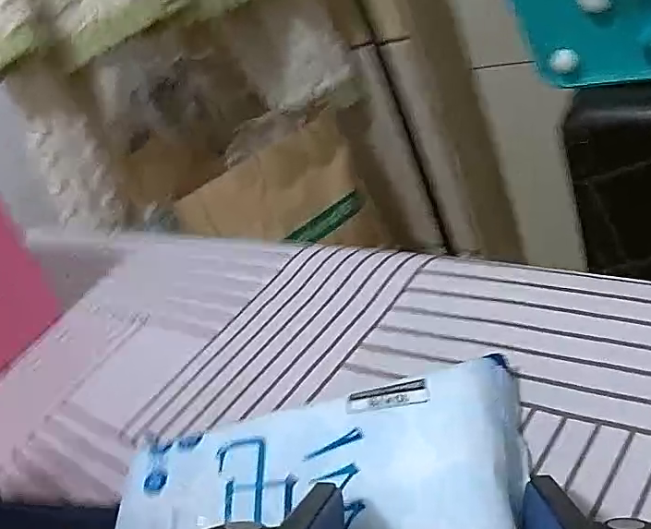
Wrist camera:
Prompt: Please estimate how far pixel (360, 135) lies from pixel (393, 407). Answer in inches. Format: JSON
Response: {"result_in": 45.0}

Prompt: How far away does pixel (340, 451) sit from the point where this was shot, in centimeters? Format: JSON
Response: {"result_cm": 16.9}

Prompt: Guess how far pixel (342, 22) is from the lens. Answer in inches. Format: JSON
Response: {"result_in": 46.6}

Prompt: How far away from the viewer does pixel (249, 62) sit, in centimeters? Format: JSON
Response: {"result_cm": 118.8}

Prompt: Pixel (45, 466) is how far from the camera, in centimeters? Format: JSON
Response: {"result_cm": 24.6}

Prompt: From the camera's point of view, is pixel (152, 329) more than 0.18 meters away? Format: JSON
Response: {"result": true}

